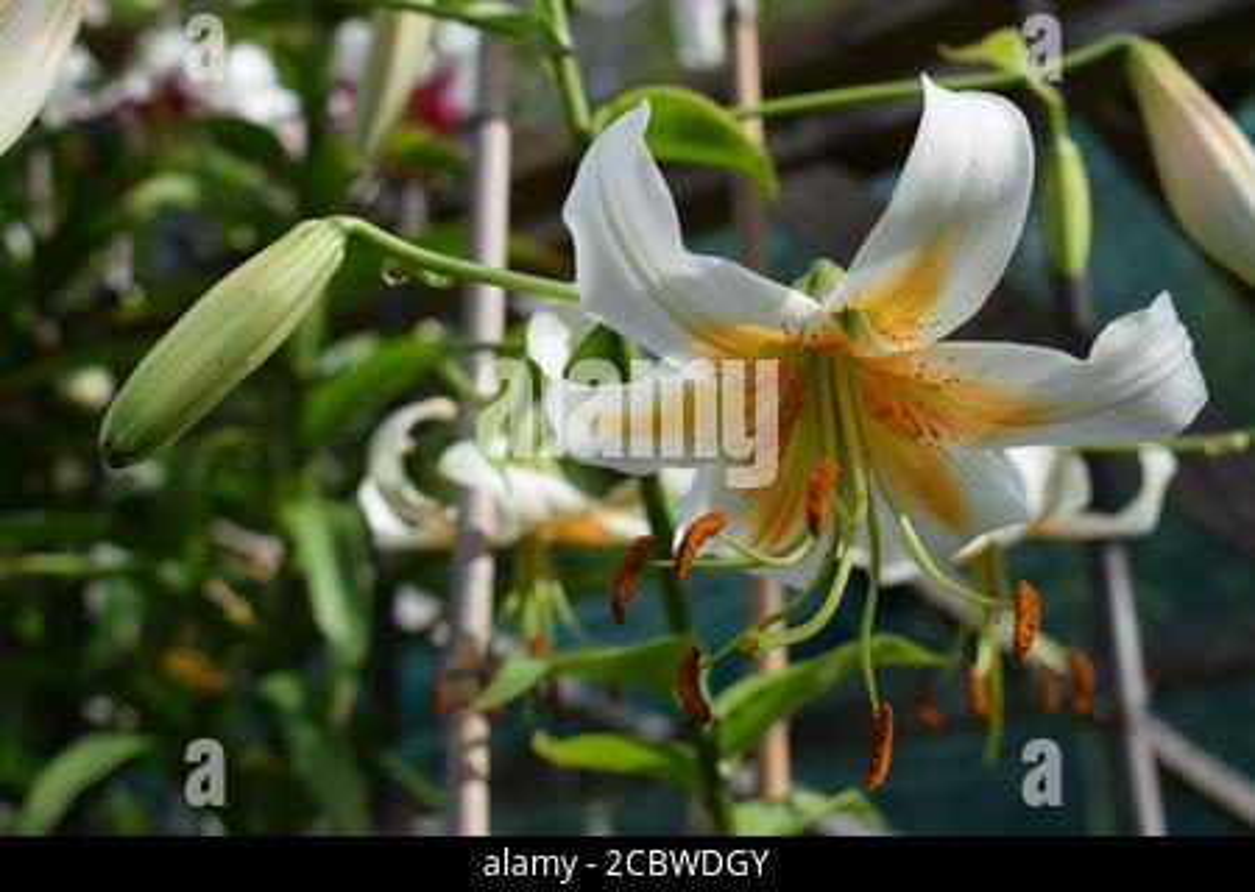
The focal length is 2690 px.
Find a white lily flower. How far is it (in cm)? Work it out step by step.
Location: (863, 347)
Endpoints: (534, 335), (1203, 397)
Size in pixels = sqrt((1203 - 534)^2 + (397 - 335)^2) = 672 px
Actual size: about 15.6 cm
Distance from the camera = focal length * actual size / size in pixels = 2690 * 15.6 / 672 = 62.4 cm
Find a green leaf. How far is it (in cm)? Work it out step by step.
Location: (799, 689)
Endpoints: (720, 723), (910, 642)
Size in pixels = sqrt((910 - 720)^2 + (723 - 642)^2) = 207 px
Actual size: about 5.7 cm
Distance from the camera = focal length * actual size / size in pixels = 2690 * 5.7 / 207 = 74.1 cm
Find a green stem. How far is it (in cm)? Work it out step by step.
Location: (918, 85)
Endpoints: (737, 115), (1133, 40)
Size in pixels = sqrt((1133 - 737)^2 + (115 - 40)^2) = 403 px
Actual size: about 10.6 cm
Distance from the camera = focal length * actual size / size in pixels = 2690 * 10.6 / 403 = 70.8 cm
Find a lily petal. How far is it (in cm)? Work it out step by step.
Location: (1044, 388)
Endpoints: (865, 402), (1200, 377)
Size in pixels = sqrt((1200 - 865)^2 + (402 - 377)^2) = 336 px
Actual size: about 7.9 cm
Distance from the camera = focal length * actual size / size in pixels = 2690 * 7.9 / 336 = 63.2 cm
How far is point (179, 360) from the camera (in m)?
0.599
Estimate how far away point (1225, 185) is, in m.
0.682
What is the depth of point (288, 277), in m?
0.609
